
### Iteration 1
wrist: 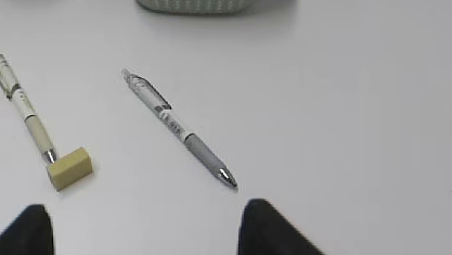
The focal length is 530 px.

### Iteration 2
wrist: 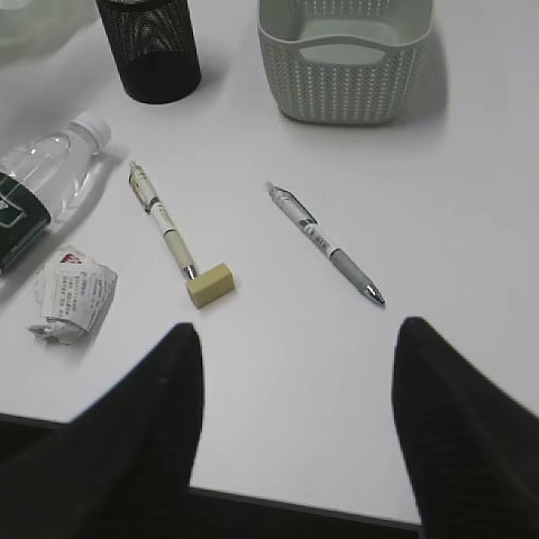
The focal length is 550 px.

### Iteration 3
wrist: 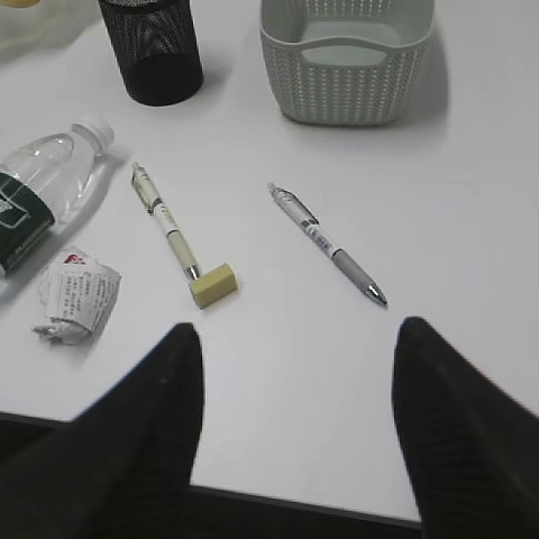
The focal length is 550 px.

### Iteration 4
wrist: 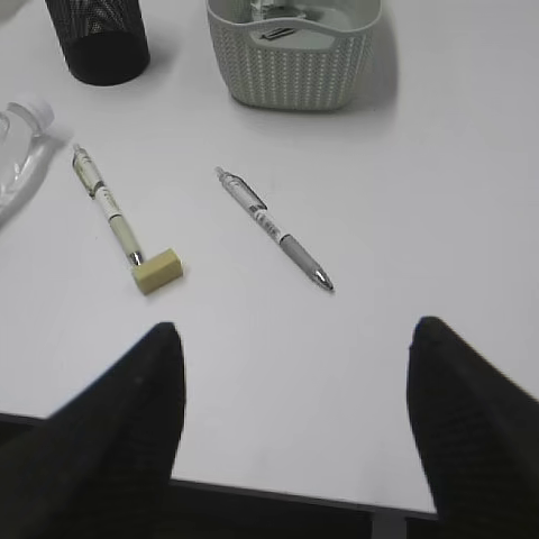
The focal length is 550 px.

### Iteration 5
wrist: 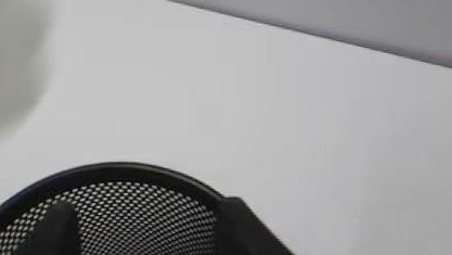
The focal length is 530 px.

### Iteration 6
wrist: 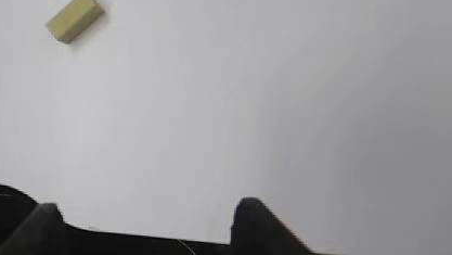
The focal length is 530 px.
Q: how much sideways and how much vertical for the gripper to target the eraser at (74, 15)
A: 39 mm to the left, 8 mm up.
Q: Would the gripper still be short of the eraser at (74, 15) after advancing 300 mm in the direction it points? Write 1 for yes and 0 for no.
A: 0
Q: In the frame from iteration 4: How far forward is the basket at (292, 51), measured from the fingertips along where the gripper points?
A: 363 mm.
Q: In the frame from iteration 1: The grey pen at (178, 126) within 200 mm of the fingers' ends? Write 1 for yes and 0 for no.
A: 0
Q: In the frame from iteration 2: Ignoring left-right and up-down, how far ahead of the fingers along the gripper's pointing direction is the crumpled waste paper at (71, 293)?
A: 225 mm.
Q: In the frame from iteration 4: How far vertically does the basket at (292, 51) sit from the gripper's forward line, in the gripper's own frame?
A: 35 mm up.
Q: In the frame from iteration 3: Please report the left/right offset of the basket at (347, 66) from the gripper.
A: 45 mm to the right.
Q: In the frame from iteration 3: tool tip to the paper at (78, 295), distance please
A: 290 mm.
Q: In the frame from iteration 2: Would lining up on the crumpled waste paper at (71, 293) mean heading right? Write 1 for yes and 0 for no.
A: 0
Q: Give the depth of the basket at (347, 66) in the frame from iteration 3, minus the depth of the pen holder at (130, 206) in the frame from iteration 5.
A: 278 mm.
